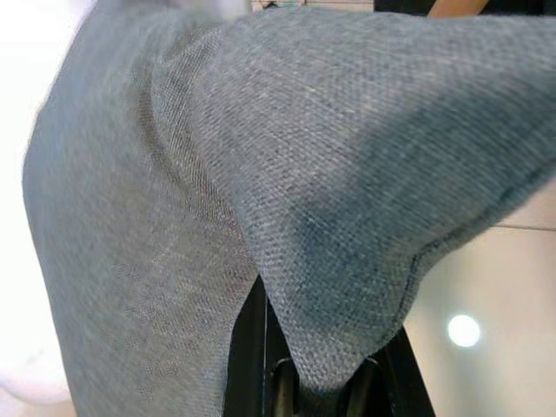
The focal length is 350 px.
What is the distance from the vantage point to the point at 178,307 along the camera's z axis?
0.394ft

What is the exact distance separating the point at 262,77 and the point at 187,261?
71mm

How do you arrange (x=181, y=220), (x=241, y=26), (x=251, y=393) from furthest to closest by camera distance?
(x=181, y=220) > (x=241, y=26) > (x=251, y=393)

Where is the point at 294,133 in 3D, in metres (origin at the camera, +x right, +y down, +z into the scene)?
(0.003, -0.014, 0.066)

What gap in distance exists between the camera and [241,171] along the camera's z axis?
75 mm

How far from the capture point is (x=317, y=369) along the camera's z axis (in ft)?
0.208

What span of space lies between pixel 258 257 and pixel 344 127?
0.030 meters

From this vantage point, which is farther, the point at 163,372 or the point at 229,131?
the point at 163,372

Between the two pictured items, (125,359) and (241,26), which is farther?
(125,359)

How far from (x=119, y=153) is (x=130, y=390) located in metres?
0.093

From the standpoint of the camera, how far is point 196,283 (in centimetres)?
11.7

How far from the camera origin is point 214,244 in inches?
4.51

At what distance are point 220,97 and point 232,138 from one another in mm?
12

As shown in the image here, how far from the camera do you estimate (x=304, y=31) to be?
0.072 m

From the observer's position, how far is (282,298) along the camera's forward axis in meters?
0.065

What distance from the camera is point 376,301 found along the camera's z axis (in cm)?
6.1

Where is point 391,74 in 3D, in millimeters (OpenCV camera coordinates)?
(19, -23, 59)

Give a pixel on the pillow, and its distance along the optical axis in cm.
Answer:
[331, 199], 6.1 cm
